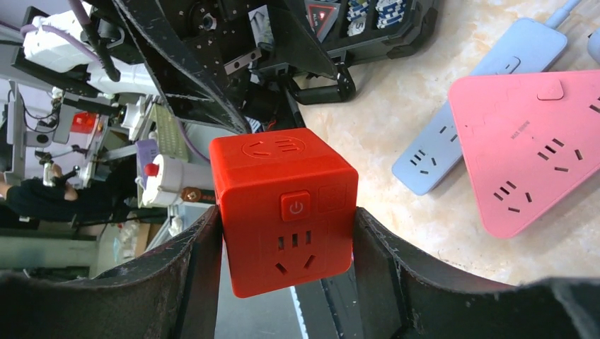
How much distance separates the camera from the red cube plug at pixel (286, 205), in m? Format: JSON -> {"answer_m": 0.122}
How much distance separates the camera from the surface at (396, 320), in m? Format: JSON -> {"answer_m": 0.077}
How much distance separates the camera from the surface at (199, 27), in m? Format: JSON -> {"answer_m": 0.250}
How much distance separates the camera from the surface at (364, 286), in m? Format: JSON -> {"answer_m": 0.112}
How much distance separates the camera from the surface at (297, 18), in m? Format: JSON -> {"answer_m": 0.250}
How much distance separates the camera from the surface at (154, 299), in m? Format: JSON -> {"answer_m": 0.064}
